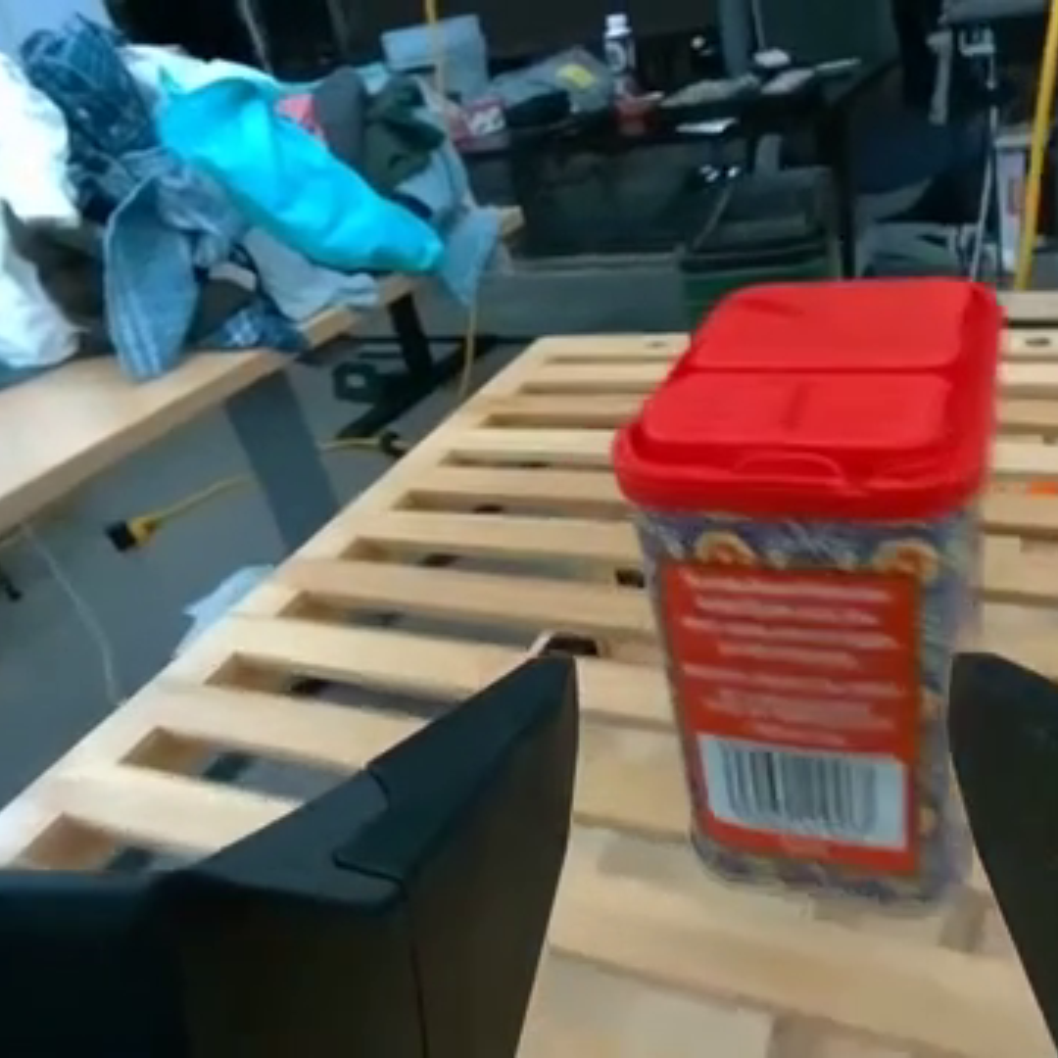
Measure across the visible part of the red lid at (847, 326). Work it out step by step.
True size ≈ 4.7 cm
Edges: (703, 326), (1000, 326)
Size in the image = 1000 - 703 = 297 px
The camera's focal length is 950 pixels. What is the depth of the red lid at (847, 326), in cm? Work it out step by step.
Depth = focal length · true size / size in the image = 950 · 4.7 / 297 = 15.0 cm
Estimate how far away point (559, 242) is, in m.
3.62
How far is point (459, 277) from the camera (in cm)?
135.3
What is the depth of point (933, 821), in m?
0.15
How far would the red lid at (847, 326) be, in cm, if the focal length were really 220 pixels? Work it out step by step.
Depth = focal length · true size / size in the image = 220 · 4.7 / 297 = 3.5 cm
